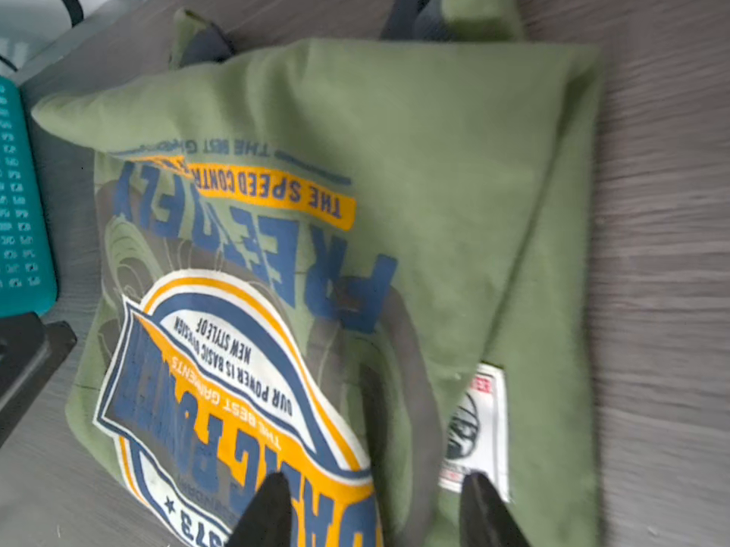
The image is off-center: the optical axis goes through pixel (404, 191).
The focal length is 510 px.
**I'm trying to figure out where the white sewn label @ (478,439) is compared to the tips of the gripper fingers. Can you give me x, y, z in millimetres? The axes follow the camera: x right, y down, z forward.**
32, 26, 79

